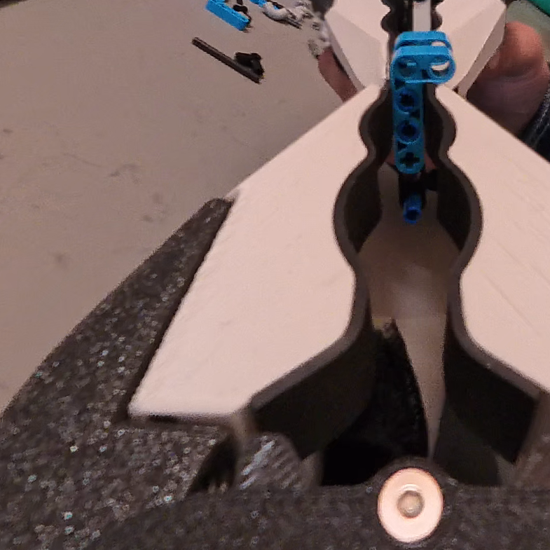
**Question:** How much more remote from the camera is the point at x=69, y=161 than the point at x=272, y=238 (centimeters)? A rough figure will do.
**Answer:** 16 centimetres

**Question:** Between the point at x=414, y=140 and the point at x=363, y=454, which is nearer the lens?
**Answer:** The point at x=414, y=140

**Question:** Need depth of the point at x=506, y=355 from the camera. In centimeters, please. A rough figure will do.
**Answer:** 7 centimetres

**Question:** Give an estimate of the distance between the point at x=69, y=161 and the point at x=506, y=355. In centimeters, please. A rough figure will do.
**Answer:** 22 centimetres

